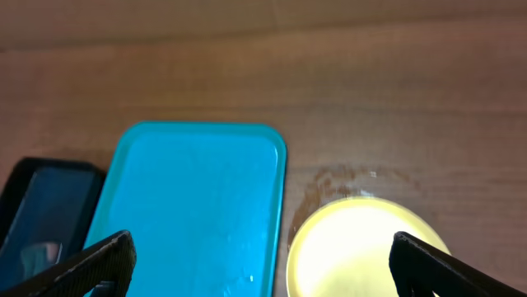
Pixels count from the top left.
Which is nearer the gripper: the turquoise tray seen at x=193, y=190, or the yellow plate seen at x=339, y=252? Answer in JSON. Answer: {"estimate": "yellow plate"}
